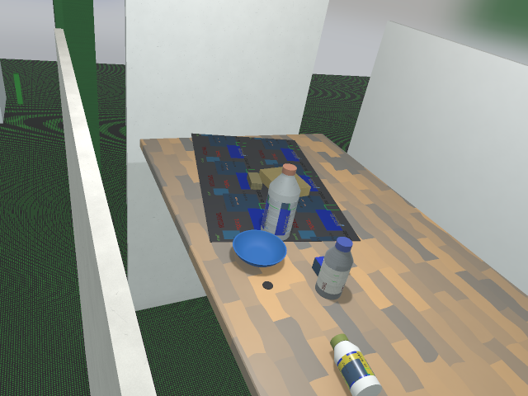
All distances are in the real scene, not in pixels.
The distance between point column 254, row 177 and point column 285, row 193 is 265 millimetres.
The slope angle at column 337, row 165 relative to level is 0 degrees.
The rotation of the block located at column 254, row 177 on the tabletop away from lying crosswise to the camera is 78 degrees.
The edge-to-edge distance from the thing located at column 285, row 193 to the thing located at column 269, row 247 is 14 millimetres.
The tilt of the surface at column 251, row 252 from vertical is 90 degrees.
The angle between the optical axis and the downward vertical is 59 degrees.
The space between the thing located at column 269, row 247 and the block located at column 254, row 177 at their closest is 218 millimetres.
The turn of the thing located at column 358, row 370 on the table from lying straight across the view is 71 degrees.
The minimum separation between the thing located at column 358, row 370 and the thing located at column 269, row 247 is 191 millimetres.
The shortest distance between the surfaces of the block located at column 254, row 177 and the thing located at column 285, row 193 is 150 millimetres.
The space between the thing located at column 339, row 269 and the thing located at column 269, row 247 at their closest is 76 millimetres.
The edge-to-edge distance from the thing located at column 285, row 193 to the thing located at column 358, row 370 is 289 millimetres.
